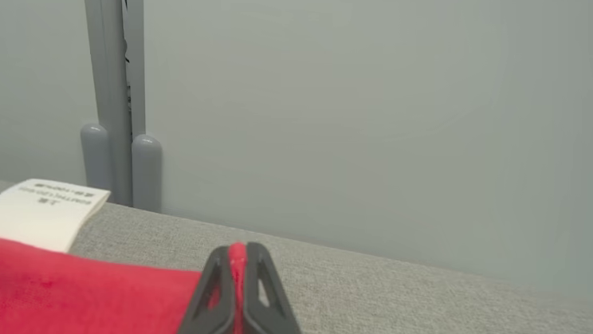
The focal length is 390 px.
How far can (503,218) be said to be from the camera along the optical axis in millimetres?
538

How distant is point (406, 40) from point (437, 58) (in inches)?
1.44

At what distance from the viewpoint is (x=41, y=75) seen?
0.455 meters

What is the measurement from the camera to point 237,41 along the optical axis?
434 mm

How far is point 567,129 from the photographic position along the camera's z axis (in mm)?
472

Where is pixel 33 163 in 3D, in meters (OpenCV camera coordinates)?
(-0.380, -0.008, 0.521)

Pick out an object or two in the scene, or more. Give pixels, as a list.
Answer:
- white care label (40, 214)

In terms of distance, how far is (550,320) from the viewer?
22.1 cm

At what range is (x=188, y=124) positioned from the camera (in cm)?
48.7

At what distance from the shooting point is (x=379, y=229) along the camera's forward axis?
55.9cm

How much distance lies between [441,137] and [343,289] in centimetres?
32.9

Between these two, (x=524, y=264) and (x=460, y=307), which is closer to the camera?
(x=460, y=307)

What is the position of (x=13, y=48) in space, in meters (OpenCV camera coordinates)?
(-0.333, -0.144, 0.437)

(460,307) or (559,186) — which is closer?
(460,307)

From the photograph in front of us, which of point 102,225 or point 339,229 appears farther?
point 339,229

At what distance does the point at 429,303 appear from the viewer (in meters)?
0.207

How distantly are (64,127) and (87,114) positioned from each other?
4.1 centimetres

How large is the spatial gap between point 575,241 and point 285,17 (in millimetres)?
460
